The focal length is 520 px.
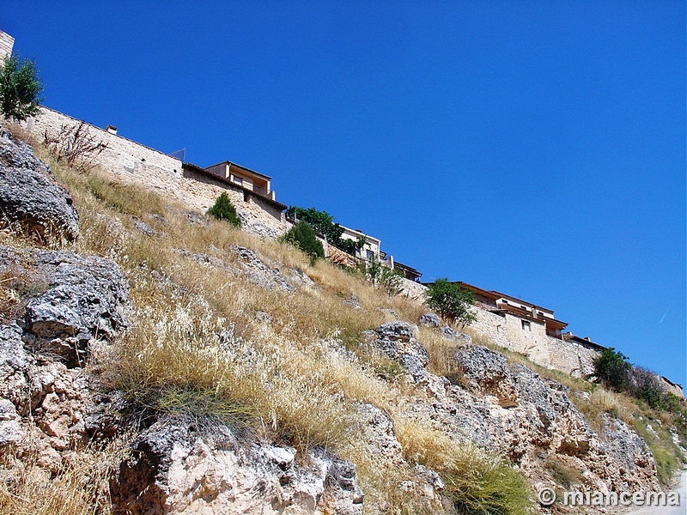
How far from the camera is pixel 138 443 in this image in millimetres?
3316

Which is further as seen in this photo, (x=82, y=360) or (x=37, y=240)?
(x=37, y=240)

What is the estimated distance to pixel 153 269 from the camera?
6.96m

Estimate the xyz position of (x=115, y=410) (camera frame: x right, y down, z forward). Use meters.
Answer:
(-1.58, 1.06, 3.59)

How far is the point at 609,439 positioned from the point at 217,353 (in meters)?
10.6

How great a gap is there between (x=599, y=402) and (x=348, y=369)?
9717mm

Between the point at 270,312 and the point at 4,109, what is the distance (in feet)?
32.6

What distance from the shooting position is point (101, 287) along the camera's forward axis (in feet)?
14.2

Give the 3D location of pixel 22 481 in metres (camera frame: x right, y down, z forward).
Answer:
(-1.87, 1.31, 3.01)

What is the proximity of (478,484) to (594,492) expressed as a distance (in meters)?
5.22

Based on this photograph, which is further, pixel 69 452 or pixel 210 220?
pixel 210 220

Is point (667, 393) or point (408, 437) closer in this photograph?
point (408, 437)

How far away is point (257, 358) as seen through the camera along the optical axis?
18.1 ft

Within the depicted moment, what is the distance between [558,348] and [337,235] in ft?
57.2

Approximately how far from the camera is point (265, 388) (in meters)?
4.68

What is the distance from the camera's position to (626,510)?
981cm

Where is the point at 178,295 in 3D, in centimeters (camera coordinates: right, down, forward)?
(-196, 45, 611)

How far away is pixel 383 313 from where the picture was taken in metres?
11.8

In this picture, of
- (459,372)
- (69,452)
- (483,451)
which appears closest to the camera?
(69,452)

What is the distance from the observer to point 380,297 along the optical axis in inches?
607

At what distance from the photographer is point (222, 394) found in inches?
162

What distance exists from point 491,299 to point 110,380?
41879mm

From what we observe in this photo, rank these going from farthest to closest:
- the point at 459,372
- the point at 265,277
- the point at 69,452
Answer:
the point at 265,277 → the point at 459,372 → the point at 69,452
